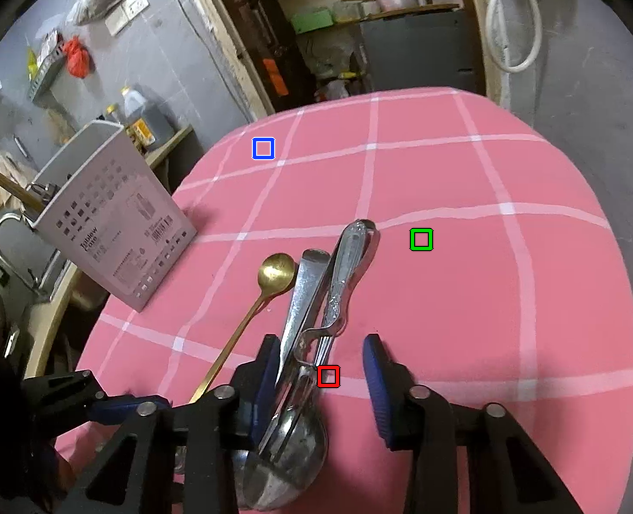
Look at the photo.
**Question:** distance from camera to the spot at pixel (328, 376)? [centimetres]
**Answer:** 11.8 cm.

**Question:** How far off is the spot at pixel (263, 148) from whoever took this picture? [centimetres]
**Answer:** 30.9 cm.

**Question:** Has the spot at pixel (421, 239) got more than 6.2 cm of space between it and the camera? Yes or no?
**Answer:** Yes.

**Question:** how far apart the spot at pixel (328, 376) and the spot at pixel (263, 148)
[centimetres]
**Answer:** 28.1 cm.

